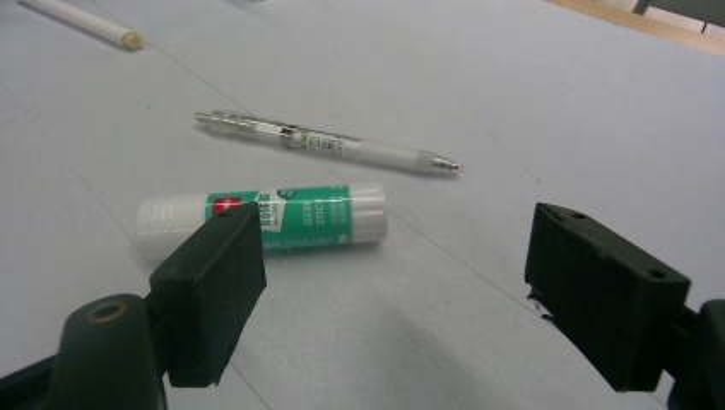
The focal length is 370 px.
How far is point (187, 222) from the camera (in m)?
0.14
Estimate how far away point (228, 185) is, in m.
0.18
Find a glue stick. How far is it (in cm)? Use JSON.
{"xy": [318, 216], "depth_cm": 14.7}
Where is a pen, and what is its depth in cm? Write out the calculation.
Location: (229, 123)
Edge pixels: (196, 116), (461, 170)
Apparent size = √((461 - 196)² + (170 - 116)²) = 270 px
Physical size ≈ 15.0 cm
Depth = focal length × physical size / apparent size = 370 × 15.0 / 270 = 20.6 cm
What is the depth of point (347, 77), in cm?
25.2
